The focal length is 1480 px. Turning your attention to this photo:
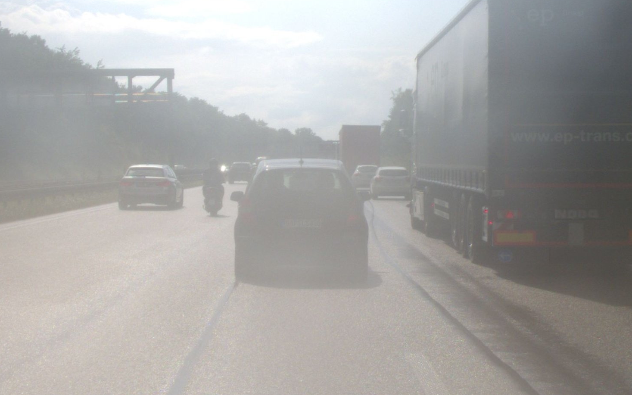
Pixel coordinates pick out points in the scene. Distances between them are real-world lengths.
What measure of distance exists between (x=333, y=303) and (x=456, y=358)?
15.0ft

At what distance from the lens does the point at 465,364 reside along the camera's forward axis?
11.0 metres

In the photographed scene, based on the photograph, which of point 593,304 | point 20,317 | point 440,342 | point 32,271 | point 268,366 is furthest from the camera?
point 32,271

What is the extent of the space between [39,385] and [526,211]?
1057cm

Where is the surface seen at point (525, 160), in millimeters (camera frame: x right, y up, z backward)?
(2747, 477, -19321)

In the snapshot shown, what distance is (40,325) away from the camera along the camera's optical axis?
13.4m

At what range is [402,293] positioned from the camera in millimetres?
17095

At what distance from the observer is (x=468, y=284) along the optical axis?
60.9 feet

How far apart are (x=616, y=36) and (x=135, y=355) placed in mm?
9991

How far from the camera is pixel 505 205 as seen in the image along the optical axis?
1962 centimetres

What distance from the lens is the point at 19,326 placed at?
13.4m

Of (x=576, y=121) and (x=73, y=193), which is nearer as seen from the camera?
(x=576, y=121)

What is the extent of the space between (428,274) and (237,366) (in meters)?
8.87

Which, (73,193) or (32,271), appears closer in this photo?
(32,271)

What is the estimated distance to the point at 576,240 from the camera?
1926 centimetres

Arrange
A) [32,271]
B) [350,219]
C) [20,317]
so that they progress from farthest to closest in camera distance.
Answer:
[32,271] → [350,219] → [20,317]

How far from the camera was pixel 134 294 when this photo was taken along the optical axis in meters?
16.5

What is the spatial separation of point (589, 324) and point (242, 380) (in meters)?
4.86

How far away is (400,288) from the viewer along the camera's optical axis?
17.7 meters

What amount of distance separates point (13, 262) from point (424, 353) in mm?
11169

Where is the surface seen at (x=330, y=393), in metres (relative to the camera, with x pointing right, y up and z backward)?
(0.10, -1.28, -9.71)

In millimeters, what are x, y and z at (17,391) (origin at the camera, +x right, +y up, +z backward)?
(-1987, -1279, -9827)

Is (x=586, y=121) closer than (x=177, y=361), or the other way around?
(x=177, y=361)
